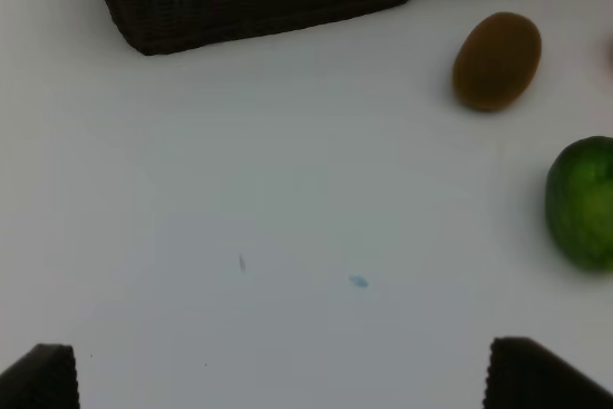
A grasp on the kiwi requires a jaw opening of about 5 cm.
